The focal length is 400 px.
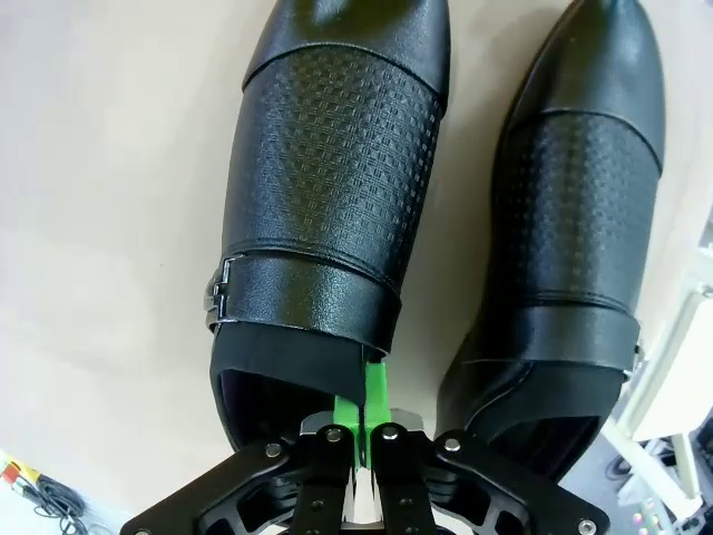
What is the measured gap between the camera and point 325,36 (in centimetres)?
12.8

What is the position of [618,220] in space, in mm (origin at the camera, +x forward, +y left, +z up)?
(133, -102, 22)

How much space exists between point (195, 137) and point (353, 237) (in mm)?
111

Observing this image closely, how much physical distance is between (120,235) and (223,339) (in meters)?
0.133

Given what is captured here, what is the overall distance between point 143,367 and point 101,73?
0.199 meters

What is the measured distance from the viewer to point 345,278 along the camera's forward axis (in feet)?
0.426

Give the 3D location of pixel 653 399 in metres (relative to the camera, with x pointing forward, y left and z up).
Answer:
(0.537, -0.510, -0.212)

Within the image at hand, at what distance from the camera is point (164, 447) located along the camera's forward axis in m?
0.304

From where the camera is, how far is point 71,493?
66.2cm

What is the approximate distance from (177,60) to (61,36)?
8.6cm

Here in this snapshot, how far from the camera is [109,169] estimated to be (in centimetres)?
19.2

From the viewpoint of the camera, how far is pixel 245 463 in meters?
0.092

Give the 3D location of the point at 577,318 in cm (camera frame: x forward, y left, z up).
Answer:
(12.9, -7.9, -1.5)

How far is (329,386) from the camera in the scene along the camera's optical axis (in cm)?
11.8

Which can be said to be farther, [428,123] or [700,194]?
[700,194]

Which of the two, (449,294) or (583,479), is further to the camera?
(583,479)

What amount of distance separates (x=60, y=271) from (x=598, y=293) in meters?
0.309

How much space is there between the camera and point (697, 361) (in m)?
0.498

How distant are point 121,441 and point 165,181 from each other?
10.30 inches

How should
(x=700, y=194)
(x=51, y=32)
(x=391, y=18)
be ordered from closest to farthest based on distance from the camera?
(x=391, y=18)
(x=51, y=32)
(x=700, y=194)

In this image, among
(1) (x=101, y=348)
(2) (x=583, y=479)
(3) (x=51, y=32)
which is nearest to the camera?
(3) (x=51, y=32)

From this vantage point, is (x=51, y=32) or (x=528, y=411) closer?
(x=528, y=411)

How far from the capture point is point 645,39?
0.120 metres
